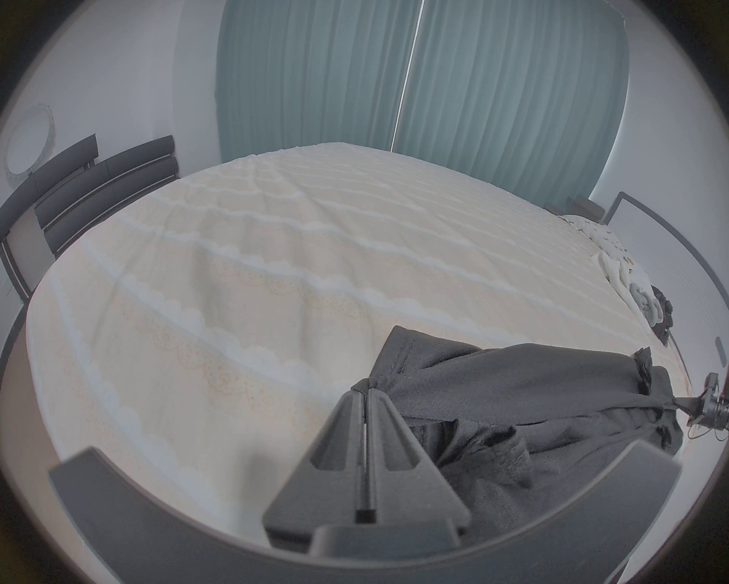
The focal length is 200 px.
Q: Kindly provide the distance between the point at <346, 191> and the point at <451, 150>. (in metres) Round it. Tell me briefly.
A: 1.34 metres or so.
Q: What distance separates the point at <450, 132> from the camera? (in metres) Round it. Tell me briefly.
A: Roughly 1.07 metres from the viewpoint.
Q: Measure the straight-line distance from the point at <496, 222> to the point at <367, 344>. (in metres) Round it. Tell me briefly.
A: That's roughly 0.43 metres.
